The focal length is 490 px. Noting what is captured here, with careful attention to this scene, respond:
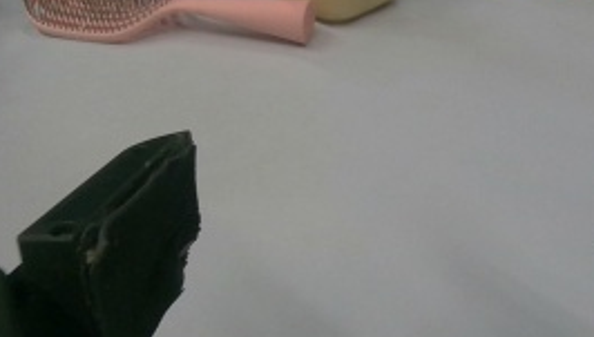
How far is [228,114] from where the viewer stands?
0.278 metres

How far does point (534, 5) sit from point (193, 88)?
0.900 ft

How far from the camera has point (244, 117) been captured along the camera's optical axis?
0.276 metres

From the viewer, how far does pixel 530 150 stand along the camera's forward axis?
9.23 inches

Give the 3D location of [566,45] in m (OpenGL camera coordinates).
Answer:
(0.186, 0.084, -0.312)

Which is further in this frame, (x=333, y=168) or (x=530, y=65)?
(x=530, y=65)

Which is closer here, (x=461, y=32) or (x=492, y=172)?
(x=492, y=172)

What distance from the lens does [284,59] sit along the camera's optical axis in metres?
0.323

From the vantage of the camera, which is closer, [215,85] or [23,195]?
[23,195]

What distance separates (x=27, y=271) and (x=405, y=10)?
1.166ft

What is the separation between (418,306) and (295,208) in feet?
0.229

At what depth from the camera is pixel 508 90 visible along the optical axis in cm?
27.5

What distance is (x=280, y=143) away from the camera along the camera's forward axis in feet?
0.837

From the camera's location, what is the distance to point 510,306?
173 mm

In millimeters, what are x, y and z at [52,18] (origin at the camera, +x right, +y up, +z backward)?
(-179, 111, -371)

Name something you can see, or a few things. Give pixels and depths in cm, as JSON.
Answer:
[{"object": "brush", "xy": [155, 3], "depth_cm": 36.7}]

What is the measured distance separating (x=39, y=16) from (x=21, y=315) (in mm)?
369

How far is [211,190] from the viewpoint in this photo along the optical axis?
23.3 cm
